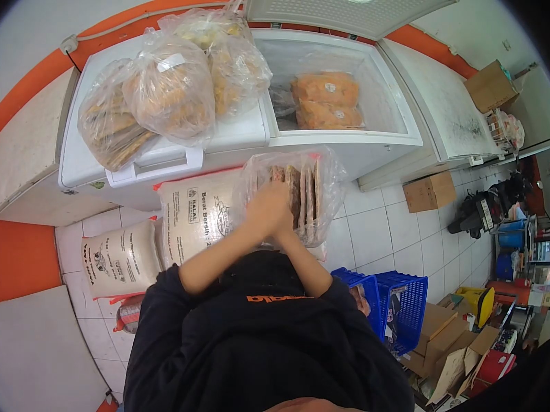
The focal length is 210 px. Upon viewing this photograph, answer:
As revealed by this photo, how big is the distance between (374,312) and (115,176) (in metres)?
1.531

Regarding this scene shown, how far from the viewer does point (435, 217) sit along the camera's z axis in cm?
167.2

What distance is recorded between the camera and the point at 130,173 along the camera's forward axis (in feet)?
1.587

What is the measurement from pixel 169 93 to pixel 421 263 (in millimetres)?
2190

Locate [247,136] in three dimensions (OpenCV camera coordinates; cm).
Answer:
(-7.1, -18.5, 53.4)

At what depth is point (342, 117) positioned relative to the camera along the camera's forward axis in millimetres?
1031

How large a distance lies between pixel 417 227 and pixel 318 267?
5.805 ft

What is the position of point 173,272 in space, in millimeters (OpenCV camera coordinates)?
(-171, 113, 315)

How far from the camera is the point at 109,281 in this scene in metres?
0.777

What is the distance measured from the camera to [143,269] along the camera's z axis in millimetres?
823

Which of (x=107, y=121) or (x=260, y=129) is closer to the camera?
(x=107, y=121)

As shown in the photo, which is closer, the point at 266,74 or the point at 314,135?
the point at 266,74

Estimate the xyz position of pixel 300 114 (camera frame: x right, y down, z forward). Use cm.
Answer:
(14.3, -49.1, 105.2)

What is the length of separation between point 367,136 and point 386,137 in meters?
0.095

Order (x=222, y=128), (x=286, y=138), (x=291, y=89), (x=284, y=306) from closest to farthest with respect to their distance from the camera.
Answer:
(x=284, y=306) → (x=222, y=128) → (x=286, y=138) → (x=291, y=89)

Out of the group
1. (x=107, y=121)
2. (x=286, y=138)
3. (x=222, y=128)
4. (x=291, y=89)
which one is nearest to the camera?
(x=107, y=121)

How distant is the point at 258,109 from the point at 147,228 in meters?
0.776

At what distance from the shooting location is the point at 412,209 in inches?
62.38

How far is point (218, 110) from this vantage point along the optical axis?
1.653ft

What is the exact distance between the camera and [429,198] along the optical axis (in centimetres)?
133.4

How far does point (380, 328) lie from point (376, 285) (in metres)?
0.319

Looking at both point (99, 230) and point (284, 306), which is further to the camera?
point (99, 230)

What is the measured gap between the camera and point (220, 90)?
0.463m
